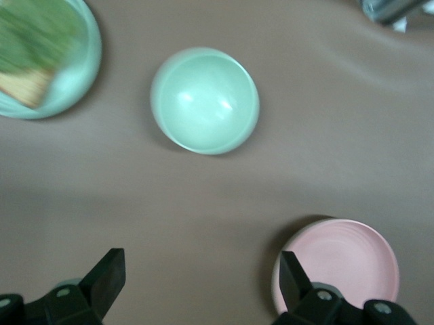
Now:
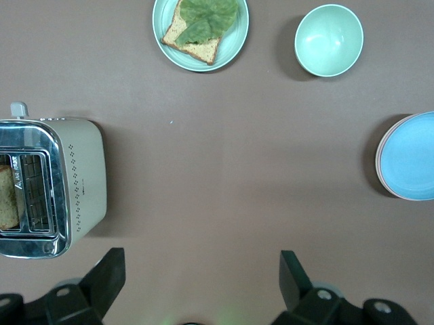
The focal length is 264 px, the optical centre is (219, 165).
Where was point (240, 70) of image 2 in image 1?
[85, 122]
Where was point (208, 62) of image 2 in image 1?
[27, 104]
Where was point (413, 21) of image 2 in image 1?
[330, 95]
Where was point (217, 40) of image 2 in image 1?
[41, 73]
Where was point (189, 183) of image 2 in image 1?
out of view
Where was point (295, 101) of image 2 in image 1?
[165, 179]
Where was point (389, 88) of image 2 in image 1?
[299, 176]
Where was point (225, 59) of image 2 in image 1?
[58, 104]
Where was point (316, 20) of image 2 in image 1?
[198, 70]
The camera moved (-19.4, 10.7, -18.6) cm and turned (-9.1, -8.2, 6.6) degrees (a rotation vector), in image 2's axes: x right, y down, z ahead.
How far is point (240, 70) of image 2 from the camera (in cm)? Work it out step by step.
Same point in image 1: (85, 122)
Lens distortion: small
With the camera's turn undone = (85, 122) rotated by (9.1, 8.2, -6.6) degrees = (120, 95)
Parallax in x = 120 - 240 = -120 px
Pixels from centre = 120 - 219 = -99 px
Depth = (focal length * move right - pixels from centre * move ahead) / parallax = (264 * (-19.4) - (-99) * (-18.6)) / (-120) = (-5121.6 - 1841.4) / (-120) = -6963 / (-120) = 58.0 cm
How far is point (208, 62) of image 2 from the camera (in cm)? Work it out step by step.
Same point in image 1: (27, 104)
Lens distortion: small
With the camera's turn undone = (27, 104) rotated by (9.1, 8.2, -6.6) degrees = (66, 85)
Parallax in x = 66 - 208 = -142 px
Pixels from centre = 66 - 219 = -153 px
Depth = (focal length * move right - pixels from centre * move ahead) / parallax = (264 * (-19.4) - (-153) * (-18.6)) / (-142) = (-5121.6 - 2845.8) / (-142) = -7967.4 / (-142) = 56.1 cm
